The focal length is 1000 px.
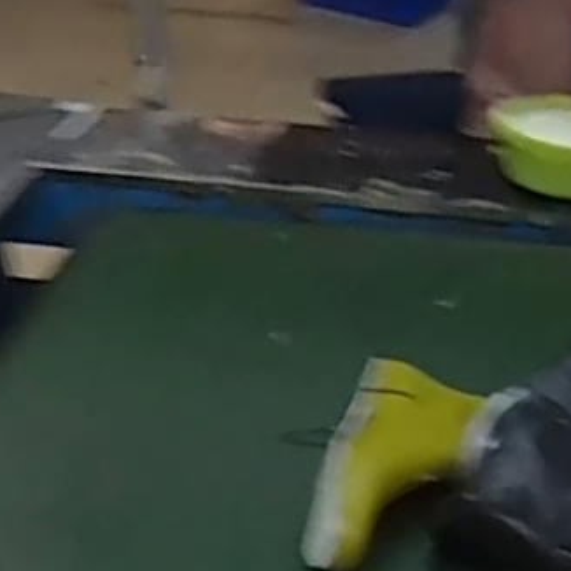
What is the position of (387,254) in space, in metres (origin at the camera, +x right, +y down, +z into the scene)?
(0.108, -0.032, 1.054)

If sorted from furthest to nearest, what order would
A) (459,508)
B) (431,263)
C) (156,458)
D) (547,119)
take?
(547,119)
(431,263)
(156,458)
(459,508)

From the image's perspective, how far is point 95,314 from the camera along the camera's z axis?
3.668 ft

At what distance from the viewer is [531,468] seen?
2.352 feet

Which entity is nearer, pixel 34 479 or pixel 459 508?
pixel 459 508

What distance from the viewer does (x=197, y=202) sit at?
1250mm

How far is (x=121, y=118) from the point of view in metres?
1.34

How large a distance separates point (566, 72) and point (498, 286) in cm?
38.7

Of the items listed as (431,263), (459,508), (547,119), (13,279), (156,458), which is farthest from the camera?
(13,279)

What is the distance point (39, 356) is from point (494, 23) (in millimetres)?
718

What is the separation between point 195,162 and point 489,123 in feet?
1.18

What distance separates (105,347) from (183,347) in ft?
0.28

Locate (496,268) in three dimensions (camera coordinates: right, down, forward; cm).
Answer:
(22.2, -1.8, 104.2)

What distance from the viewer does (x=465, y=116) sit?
1352mm

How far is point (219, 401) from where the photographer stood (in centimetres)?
89.3

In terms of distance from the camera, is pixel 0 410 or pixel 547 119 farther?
pixel 547 119

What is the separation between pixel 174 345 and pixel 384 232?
259 mm

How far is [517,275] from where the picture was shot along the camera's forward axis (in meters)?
1.04

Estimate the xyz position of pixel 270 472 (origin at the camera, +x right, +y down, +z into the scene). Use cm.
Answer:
(-1.2, 14.8, 79.0)

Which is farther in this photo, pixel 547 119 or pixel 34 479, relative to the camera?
pixel 547 119

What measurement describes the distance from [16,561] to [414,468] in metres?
0.30

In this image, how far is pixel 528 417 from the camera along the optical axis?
747 millimetres

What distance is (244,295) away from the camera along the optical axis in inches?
40.51
